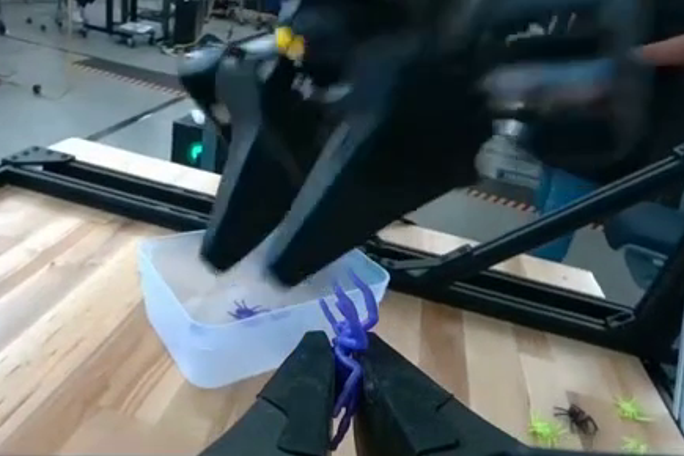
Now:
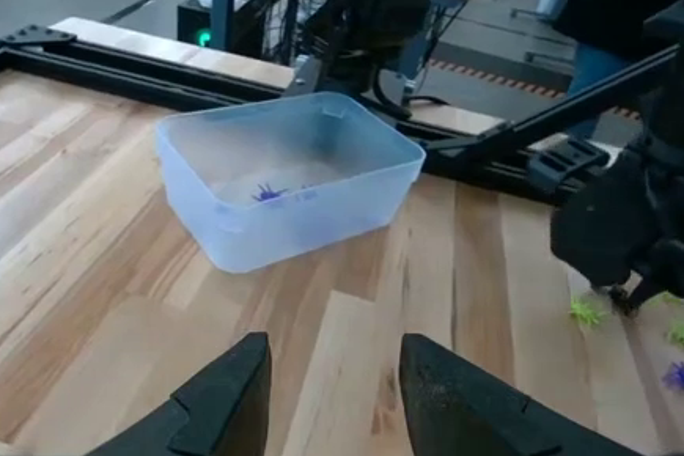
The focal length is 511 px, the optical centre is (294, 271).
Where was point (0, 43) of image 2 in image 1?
[4, 161]
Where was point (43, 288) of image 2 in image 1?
[17, 400]
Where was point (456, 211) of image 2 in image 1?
[422, 328]
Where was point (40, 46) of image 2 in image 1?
[40, 165]
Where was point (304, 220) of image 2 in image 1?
[274, 338]
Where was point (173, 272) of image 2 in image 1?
[146, 386]
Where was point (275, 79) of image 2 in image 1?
hidden
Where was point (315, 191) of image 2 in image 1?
[287, 311]
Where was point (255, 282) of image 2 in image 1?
[225, 397]
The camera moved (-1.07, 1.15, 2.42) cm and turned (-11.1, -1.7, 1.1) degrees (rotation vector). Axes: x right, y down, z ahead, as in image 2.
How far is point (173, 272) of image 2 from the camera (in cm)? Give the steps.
Match in image 1: (146, 386)
Lens distortion: small
Without the rotation = (146, 386) rotated by (11.1, 1.7, -1.1) degrees = (167, 287)
Disparity in y = 287 - 272 = 15 px
Pixels from centre = 287 - 271 = 16 px
Depth = (focal length · move down - pixels from centre · move ahead) / disparity = (511 · 1.15 - 16 · 2.42) / 15 = (587.65 - 38.72) / 15 = 548.93 / 15 = 36.6 cm
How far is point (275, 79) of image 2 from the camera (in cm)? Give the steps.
Match in image 1: hidden, so can't triangulate
Depth by eye ≈ 63.2 cm
